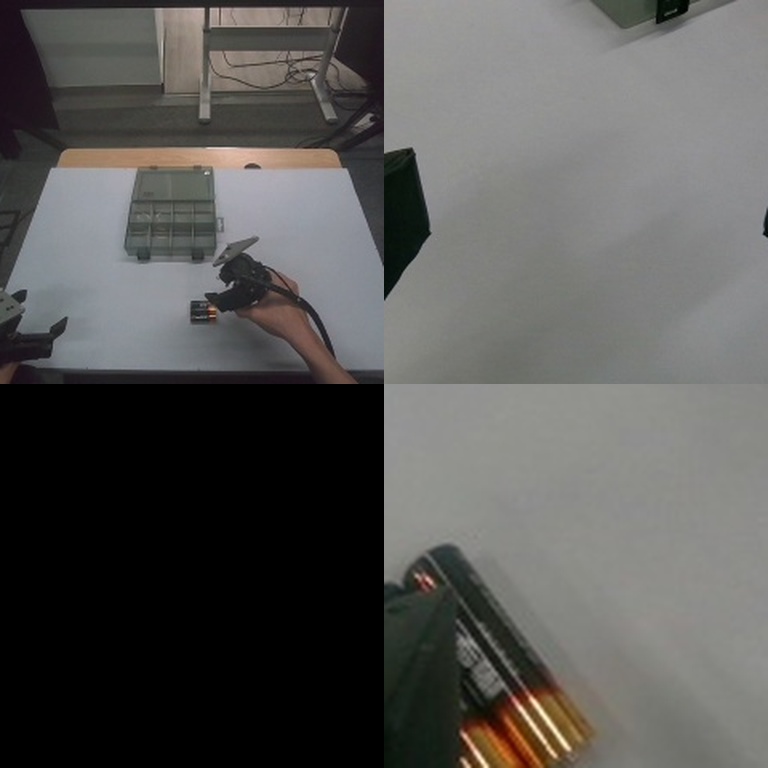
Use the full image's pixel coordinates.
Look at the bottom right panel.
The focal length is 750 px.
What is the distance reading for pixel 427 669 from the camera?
0.082 m

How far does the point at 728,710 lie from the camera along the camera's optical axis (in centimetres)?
15.2

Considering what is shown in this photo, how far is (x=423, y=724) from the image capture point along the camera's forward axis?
3.14 inches

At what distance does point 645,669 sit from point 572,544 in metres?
0.032

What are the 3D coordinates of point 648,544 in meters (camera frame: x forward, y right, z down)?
(0.165, 0.016, -0.007)

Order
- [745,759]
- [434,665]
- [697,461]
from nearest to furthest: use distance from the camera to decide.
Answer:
[434,665] → [745,759] → [697,461]

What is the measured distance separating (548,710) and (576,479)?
0.055m

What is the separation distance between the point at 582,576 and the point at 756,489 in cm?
4.3

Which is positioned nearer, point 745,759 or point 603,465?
point 745,759

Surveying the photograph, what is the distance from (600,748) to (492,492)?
0.203 ft

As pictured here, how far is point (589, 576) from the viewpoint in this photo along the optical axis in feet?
0.535

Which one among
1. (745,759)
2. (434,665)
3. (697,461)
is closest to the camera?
(434,665)

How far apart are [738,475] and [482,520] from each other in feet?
0.190

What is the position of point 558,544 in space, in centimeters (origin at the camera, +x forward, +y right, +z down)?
(16.6, -0.4, -0.7)

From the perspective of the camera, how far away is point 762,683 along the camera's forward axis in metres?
0.154

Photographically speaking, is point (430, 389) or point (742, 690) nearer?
point (742, 690)

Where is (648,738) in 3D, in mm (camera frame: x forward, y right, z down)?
(151, 15, 33)

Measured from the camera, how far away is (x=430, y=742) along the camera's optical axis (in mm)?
82

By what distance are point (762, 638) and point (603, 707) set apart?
0.036 m

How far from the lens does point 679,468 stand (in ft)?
0.558

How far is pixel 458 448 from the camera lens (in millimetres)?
175

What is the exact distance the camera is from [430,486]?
0.564ft
